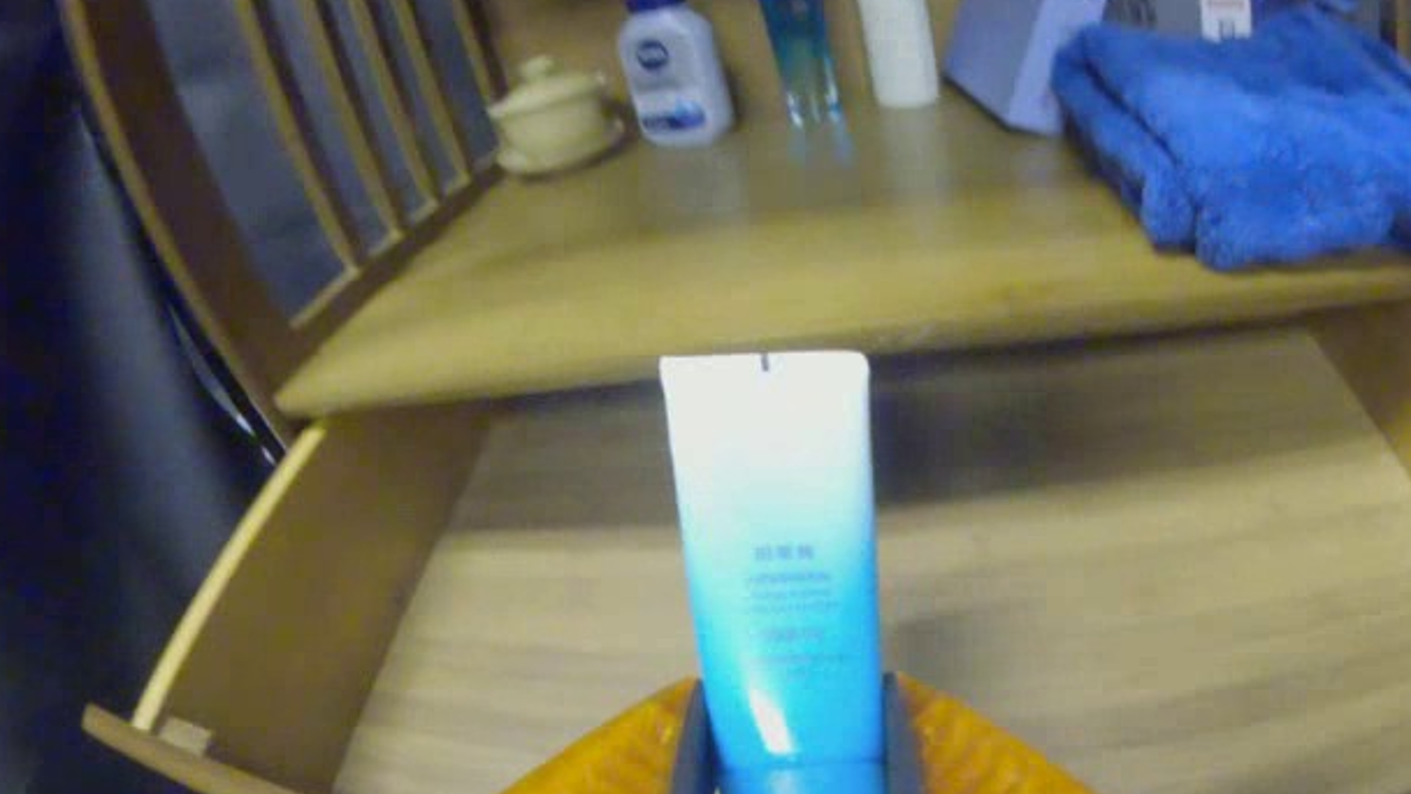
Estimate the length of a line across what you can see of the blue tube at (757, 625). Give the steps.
Actual size: about 3.4 cm
Edge pixels: (689, 629), (881, 619)
Size in pixels = sqrt((881 - 689)^2 + (629 - 619)^2) = 192 px
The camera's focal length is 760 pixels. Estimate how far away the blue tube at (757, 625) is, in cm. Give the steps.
Depth = focal length * actual size / size in pixels = 760 * 3.4 / 192 = 13.5 cm
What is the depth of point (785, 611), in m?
0.13
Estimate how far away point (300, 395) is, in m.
0.28
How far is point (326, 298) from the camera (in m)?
0.32
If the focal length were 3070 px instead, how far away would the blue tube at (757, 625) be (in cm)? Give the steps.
Depth = focal length * actual size / size in pixels = 3070 * 3.4 / 192 = 54.4 cm
